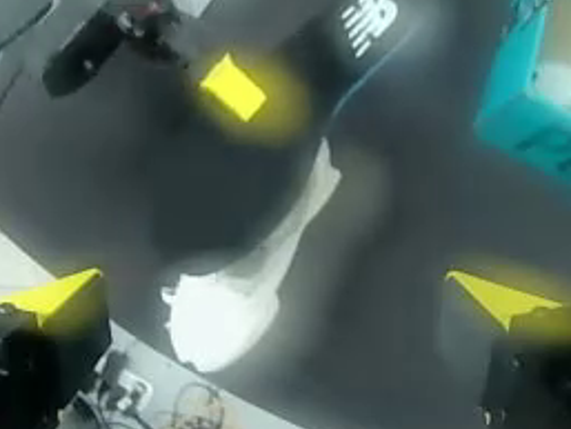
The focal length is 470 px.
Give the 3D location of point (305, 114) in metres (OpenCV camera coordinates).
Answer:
(0.013, -0.063, 0.293)

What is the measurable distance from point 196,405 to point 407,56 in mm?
995

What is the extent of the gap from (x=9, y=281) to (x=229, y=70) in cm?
137.6

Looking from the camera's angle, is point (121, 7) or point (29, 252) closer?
point (121, 7)

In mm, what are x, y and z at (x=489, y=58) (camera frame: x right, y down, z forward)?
(270, -193, 550)

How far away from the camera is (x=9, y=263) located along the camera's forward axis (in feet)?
4.345

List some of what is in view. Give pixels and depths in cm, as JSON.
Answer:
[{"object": "shoe", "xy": [247, 278], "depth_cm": 44.5}]

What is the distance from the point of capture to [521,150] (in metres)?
0.510

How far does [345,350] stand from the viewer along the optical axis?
531 millimetres

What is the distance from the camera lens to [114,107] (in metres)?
0.564

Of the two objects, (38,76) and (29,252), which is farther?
(29,252)

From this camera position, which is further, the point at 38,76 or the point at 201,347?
the point at 201,347

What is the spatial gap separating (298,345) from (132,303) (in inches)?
7.95

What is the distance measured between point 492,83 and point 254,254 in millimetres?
351

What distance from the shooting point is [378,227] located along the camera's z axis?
1.771 feet

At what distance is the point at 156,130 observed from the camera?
0.559m

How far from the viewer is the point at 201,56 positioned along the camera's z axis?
285 mm

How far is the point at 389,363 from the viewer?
0.527m
